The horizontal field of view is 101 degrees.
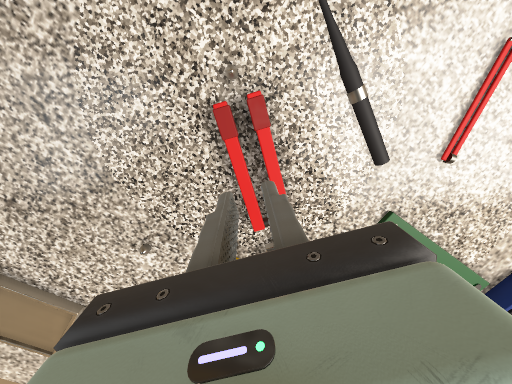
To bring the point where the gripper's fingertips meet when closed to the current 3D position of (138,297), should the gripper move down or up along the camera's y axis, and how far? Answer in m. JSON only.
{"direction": "down", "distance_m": 0.029}

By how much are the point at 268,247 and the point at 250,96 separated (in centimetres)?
22.4

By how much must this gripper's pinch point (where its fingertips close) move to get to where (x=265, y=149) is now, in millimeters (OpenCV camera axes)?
(18, -63, 96)

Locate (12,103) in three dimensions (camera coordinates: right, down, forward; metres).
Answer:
(-0.311, -0.113, 0.269)

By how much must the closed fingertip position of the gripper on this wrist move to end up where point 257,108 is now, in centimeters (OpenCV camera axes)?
(0.7, -11.0, 7.7)

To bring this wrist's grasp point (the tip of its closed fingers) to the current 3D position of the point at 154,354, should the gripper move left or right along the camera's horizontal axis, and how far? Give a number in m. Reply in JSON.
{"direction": "left", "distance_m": 0.018}

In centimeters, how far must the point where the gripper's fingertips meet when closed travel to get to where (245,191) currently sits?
11.7

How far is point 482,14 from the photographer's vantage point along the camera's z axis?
0.258 m

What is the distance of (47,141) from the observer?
28.7 cm

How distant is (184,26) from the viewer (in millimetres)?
249

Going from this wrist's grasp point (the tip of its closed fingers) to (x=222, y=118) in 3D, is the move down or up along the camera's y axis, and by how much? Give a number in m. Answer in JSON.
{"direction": "up", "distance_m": 0.099}

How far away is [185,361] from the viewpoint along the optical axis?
4.6 centimetres

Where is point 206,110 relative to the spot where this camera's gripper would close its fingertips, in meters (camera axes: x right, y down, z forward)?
(-0.061, -0.116, 0.097)

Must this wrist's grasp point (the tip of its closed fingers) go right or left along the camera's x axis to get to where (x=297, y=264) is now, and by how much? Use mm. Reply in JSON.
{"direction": "right", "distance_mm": 18}

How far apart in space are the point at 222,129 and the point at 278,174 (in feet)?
0.316

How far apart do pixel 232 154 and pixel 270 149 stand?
5.1cm

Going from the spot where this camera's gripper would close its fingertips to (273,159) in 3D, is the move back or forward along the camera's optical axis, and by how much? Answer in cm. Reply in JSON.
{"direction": "forward", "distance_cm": 10.2}

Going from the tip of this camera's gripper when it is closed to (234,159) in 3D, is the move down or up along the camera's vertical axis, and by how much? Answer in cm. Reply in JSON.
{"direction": "up", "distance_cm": 5.0}

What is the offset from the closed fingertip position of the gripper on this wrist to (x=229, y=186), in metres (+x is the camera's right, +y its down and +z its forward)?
(-0.035, -0.015, 0.137)

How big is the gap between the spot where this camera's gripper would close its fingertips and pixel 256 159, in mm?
135
